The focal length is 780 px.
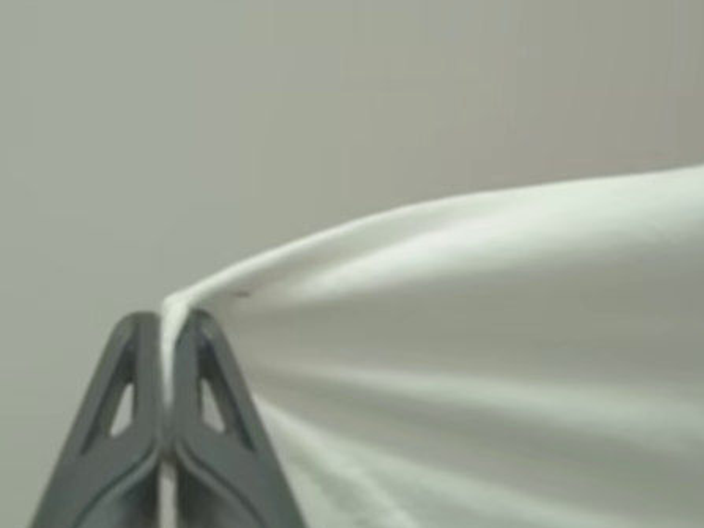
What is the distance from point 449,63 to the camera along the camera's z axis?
0.347 metres

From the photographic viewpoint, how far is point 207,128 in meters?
0.333

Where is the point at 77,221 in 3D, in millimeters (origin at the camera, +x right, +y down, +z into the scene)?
(-127, -21, 347)

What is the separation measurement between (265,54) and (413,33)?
0.062 m

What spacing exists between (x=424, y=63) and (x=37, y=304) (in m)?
0.203

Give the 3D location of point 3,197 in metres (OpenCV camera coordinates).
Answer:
(-0.159, -0.032, 0.334)

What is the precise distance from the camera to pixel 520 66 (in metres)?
0.355

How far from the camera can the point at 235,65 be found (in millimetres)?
329

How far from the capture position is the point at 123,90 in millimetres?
326

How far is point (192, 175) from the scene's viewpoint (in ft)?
1.104

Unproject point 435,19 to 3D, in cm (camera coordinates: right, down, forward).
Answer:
(3.3, -10.2, 34.3)

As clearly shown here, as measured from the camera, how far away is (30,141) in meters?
0.331

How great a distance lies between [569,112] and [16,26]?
9.45 inches

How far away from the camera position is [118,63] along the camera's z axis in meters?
0.321

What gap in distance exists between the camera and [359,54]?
339 millimetres
